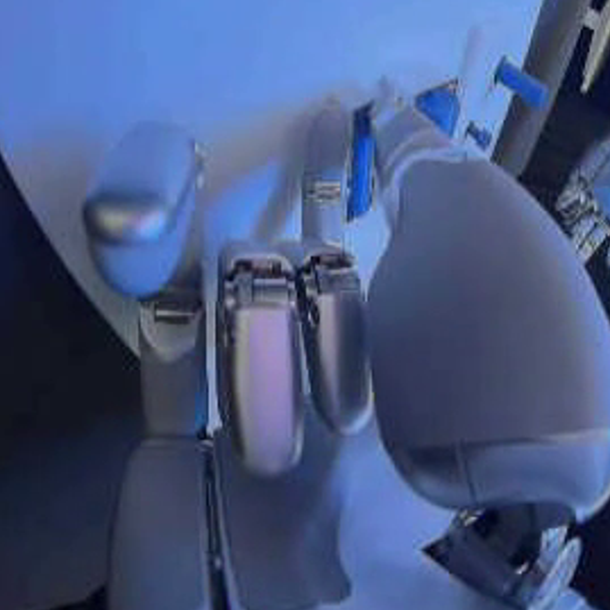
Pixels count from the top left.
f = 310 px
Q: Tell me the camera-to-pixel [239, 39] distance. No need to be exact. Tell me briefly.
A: Close to 8 cm.
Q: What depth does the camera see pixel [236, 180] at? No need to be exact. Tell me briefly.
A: Depth: 12 cm.
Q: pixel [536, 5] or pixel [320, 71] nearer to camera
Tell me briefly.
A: Pixel [320, 71] is closest.
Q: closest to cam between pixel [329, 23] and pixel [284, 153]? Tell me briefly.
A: Closer: pixel [329, 23]
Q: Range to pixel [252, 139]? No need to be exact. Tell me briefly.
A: Estimated at 11 cm.
